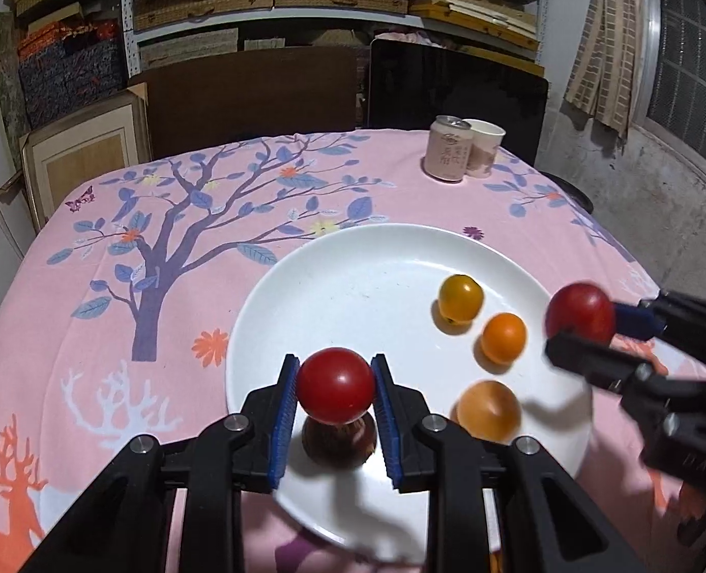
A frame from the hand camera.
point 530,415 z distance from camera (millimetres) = 184
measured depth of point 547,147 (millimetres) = 1379
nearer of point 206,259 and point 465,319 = point 465,319
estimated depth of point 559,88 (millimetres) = 1123
